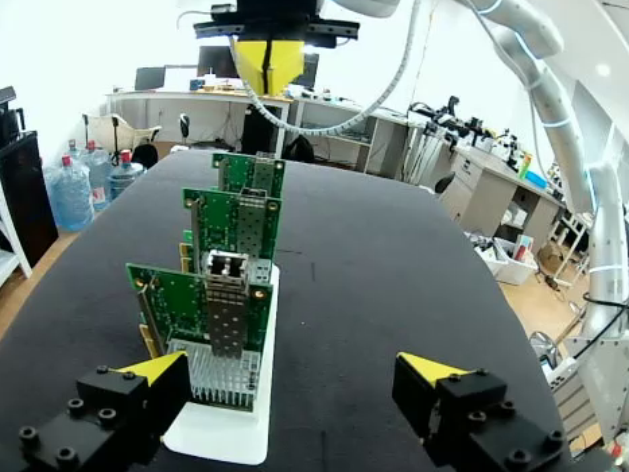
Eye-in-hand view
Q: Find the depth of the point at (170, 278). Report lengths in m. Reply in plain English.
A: From where the picture was taken, the point at (170, 278) is about 0.110 m away.
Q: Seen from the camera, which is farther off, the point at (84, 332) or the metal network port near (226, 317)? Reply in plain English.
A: Looking at the point at (84, 332) and the metal network port near (226, 317), the one further back is the point at (84, 332).
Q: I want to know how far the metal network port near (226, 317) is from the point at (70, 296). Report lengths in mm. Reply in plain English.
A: From the metal network port near (226, 317) to the point at (70, 296) it is 265 mm.
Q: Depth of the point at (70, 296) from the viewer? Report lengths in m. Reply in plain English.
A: The point at (70, 296) appears at a camera distance of 0.227 m.
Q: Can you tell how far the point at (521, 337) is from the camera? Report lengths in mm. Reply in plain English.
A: From the viewpoint of this photo, the point at (521, 337) is 326 mm away.
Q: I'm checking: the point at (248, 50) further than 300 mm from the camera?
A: no
